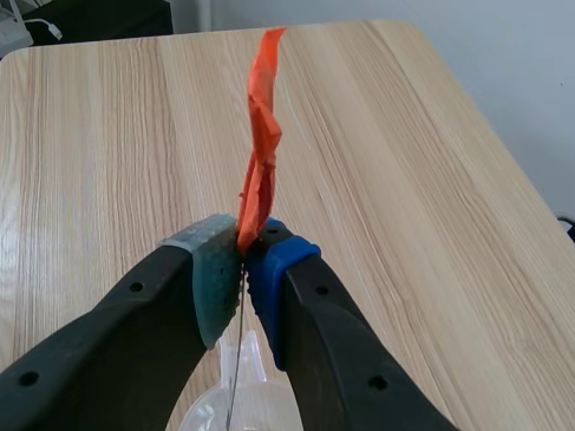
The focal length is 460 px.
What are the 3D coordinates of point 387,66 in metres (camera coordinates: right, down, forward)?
(0.140, -0.208, 0.649)

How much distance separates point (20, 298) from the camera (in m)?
0.413

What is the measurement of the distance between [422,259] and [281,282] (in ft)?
1.300

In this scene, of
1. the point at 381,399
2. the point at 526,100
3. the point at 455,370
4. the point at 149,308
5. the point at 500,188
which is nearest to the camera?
the point at 381,399

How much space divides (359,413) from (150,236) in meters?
0.427

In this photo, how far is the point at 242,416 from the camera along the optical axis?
1.212 ft

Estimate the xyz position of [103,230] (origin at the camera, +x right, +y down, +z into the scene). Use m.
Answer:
(-0.184, 0.015, 0.461)

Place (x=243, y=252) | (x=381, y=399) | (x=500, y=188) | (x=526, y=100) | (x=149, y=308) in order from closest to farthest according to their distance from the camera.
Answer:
(x=381, y=399)
(x=149, y=308)
(x=243, y=252)
(x=500, y=188)
(x=526, y=100)

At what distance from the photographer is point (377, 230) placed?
48.7 centimetres

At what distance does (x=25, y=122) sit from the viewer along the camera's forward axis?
538 millimetres

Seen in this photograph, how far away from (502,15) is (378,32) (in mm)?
277

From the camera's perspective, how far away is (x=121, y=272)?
43.6 cm

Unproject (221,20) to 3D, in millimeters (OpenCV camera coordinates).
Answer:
(-183, -540, 1284)

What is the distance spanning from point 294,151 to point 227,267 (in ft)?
1.430

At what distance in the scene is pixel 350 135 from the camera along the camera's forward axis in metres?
0.564

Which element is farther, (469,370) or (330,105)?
(330,105)

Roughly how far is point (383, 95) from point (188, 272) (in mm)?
561

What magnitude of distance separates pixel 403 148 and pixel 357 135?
0.058 metres

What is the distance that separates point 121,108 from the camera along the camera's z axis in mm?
561

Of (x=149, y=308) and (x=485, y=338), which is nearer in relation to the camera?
(x=149, y=308)

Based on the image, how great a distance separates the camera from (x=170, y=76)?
0.602 metres

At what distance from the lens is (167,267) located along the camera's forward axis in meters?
0.094

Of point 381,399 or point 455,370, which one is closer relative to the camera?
point 381,399
